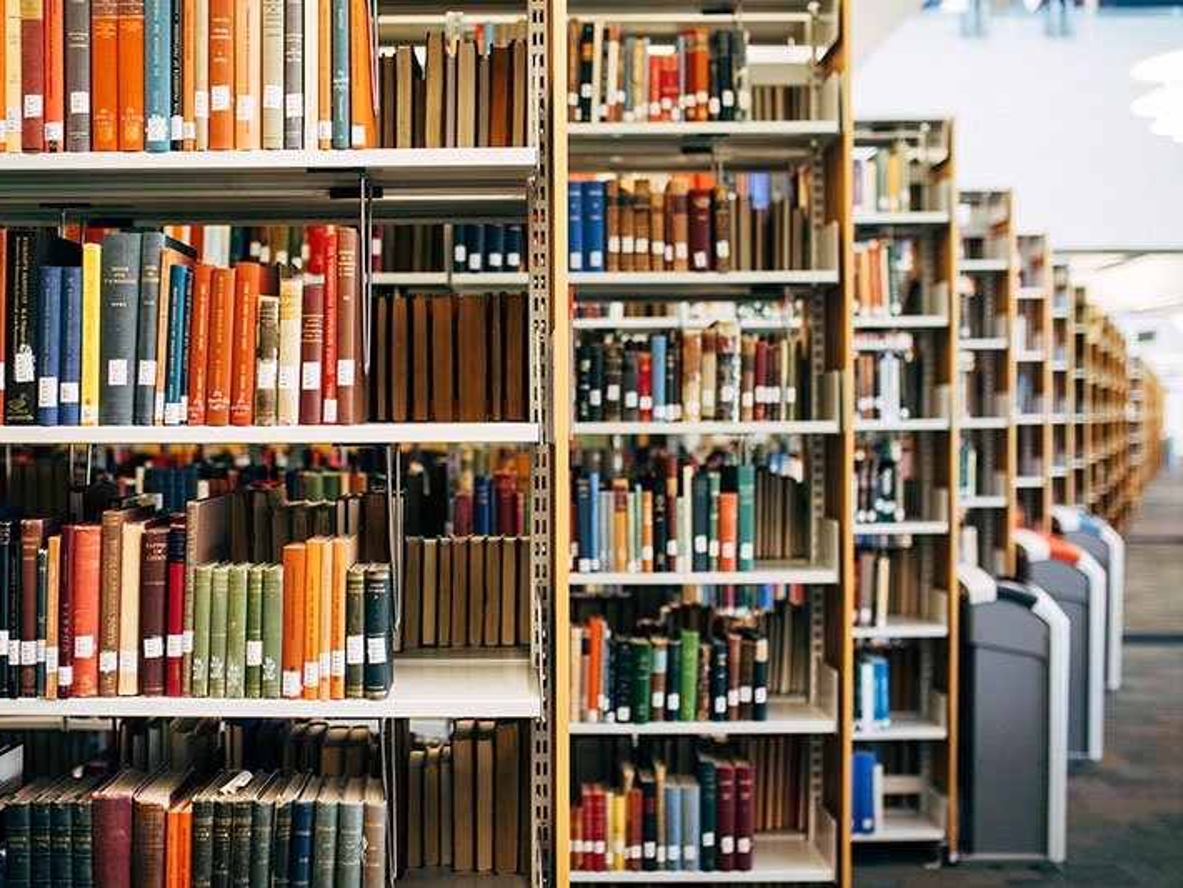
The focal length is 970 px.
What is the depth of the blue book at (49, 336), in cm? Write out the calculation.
Edge pixels: (51, 266), (48, 425)
Actual span ~ 26.4 cm
Apparent span = sqrt((51 - 48)**2 + (425 - 266)**2) = 159 px
Distance = focal length * actual span / apparent span = 970 * 26.4 / 159 = 161.1 cm
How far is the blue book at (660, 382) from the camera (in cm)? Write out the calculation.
Edge pixels: (658, 334), (658, 421)
Actual span ~ 26.9 cm
Apparent span = 421 - 334 = 87 px
Distance = focal length * actual span / apparent span = 970 * 26.9 / 87 = 299.9 cm
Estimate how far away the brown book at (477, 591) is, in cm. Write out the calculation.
Edge pixels: (478, 536), (477, 646)
Actual span ~ 22.1 cm
Apparent span = sqrt((478 - 477)**2 + (646 - 536)**2) = 110 px
Distance = focal length * actual span / apparent span = 970 * 22.1 / 110 = 194.9 cm
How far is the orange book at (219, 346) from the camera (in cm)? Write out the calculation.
Edge pixels: (223, 268), (217, 425)
Actual span ~ 26.4 cm
Apparent span = sqrt((223 - 217)**2 + (425 - 268)**2) = 157 px
Distance = focal length * actual span / apparent span = 970 * 26.4 / 157 = 163.1 cm
